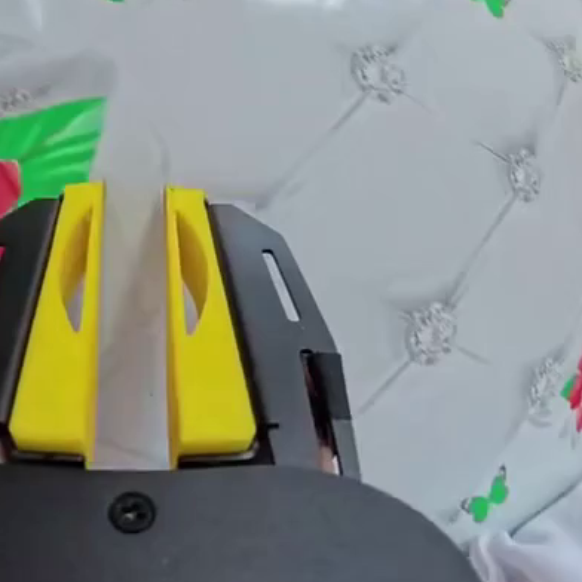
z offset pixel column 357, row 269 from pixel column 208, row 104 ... 1.2 inches
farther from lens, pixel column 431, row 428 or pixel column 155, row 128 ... pixel column 431, row 428
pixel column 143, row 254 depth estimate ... 6.4 inches
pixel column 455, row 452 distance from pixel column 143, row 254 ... 7.8 inches
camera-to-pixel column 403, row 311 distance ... 8.2 inches
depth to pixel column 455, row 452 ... 9.0 inches
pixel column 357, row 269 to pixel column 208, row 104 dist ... 3.9 inches
